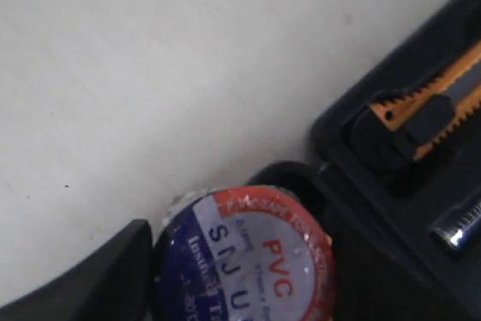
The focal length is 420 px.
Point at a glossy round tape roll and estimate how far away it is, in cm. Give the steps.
Pixel: (246, 287)
Opposite edges: (156, 279), (333, 279)
Apparent size = 333 − 156 = 177 px
Actual size ≈ 4.4 cm
Depth = focal length × actual size / apparent size = 420 × 4.4 / 177 = 10.4 cm
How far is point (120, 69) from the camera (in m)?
0.191
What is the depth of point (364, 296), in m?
0.089
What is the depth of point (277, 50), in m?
0.196
